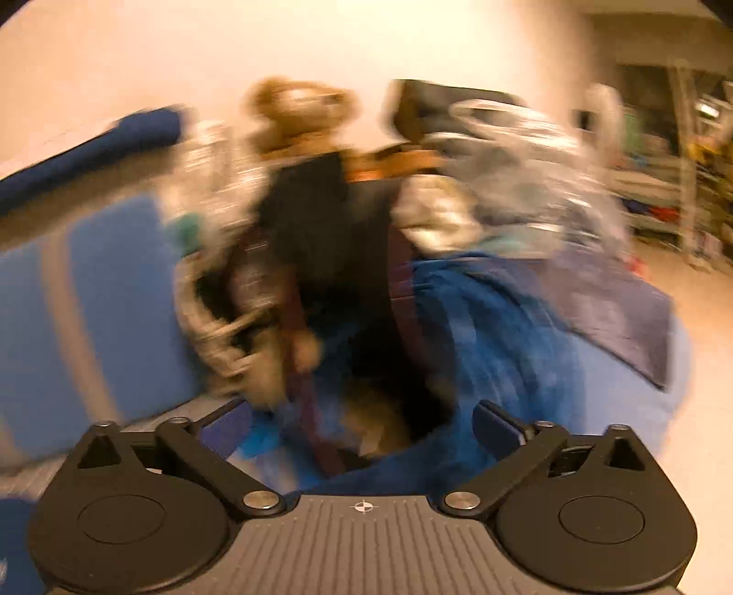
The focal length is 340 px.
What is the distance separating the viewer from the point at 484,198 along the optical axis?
0.551 meters

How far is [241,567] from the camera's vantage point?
39mm

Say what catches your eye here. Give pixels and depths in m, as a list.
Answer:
- teddy bear (298, 115): 0.616 m

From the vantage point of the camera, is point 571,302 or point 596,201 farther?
point 596,201

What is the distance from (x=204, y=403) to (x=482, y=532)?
46.8 centimetres

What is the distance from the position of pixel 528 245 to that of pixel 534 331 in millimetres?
114

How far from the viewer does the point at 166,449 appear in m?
0.074

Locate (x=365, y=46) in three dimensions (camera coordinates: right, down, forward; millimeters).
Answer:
(6, -810, 780)

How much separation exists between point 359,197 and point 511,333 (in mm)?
284

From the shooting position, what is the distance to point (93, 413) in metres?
0.363

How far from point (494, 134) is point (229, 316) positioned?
0.523m

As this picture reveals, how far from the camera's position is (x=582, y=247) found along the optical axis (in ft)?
1.169

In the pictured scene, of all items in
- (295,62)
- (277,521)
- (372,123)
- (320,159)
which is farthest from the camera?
(372,123)

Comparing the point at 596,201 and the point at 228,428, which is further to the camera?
the point at 596,201

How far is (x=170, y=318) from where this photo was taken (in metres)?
0.425

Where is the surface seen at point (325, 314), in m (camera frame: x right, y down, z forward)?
(-0.039, -0.007, 0.356)

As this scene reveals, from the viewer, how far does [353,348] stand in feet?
1.160

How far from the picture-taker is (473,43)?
3.265ft
